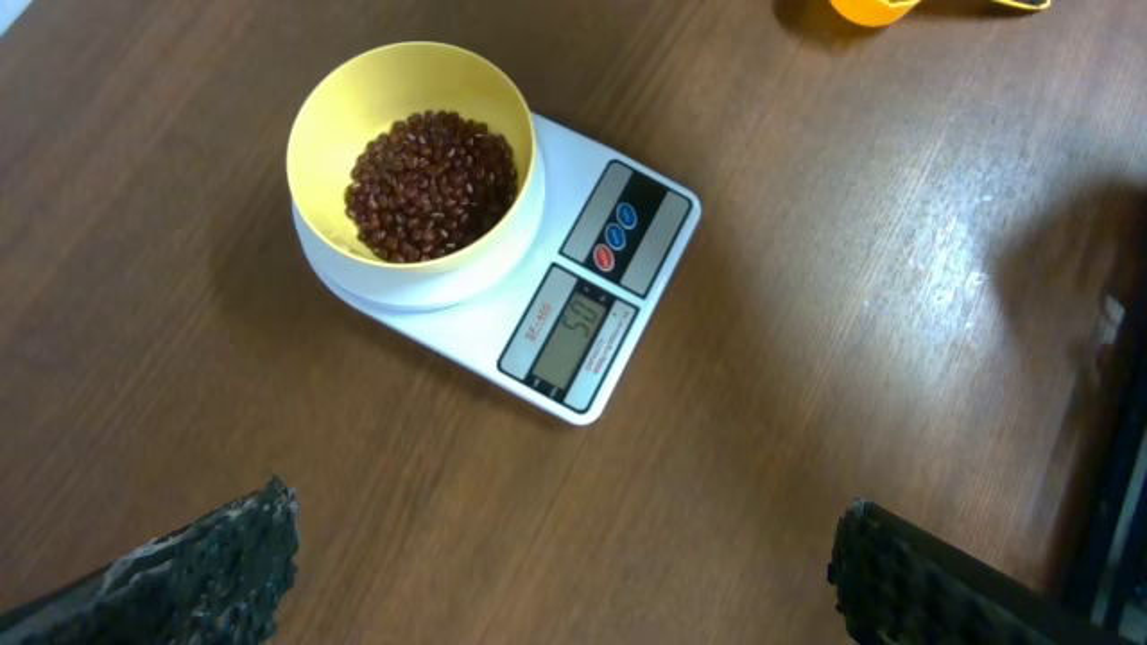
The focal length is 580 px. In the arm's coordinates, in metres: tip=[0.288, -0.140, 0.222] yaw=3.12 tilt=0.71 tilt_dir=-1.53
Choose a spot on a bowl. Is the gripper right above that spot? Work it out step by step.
Bowl: at (404, 79)
Where the gripper would land: (593, 493)
Gap right in the picture: about -0.100 m
Gap up in the picture: about 0.211 m
Picture right, in the arm's axes = (cos(yaw), sin(yaw)) = (cos(3.12), sin(3.12)) = (-1.000, 0.022)
Picture up, in the arm's axes = (-sin(yaw), cos(yaw)) = (-0.022, -1.000)
Move = gap right * picture right + gap up * picture up = -0.100 * (-1.000, 0.022) + 0.211 * (-0.022, -1.000) = (0.095, -0.213) m
Goal = tip + move = (0.288, -0.140) + (0.095, -0.213) = (0.383, -0.353) m
Distance to move = sqrt(0.095^2 + (-0.213)^2) = 0.233 m
Lined up (within 0.02 m)? 0.233 >= 0.02, so no
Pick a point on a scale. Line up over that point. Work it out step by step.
Scale: at (543, 328)
Where the gripper would land: (593, 493)
Gap right in the picture: about -0.027 m
Gap up in the picture: about 0.087 m
Picture right, in the arm's axes = (cos(yaw), sin(yaw)) = (cos(3.12), sin(3.12)) = (-1.000, 0.022)
Picture up, in the arm's axes = (-sin(yaw), cos(yaw)) = (-0.022, -1.000)
Move = gap right * picture right + gap up * picture up = -0.027 * (-1.000, 0.022) + 0.087 * (-0.022, -1.000) = (0.025, -0.088) m
Goal = tip + move = (0.288, -0.140) + (0.025, -0.088) = (0.313, -0.228) m
Distance to move = sqrt(0.025^2 + (-0.088)^2) = 0.091 m
Already lined up (within 0.02 m)? 0.091 >= 0.02, so no
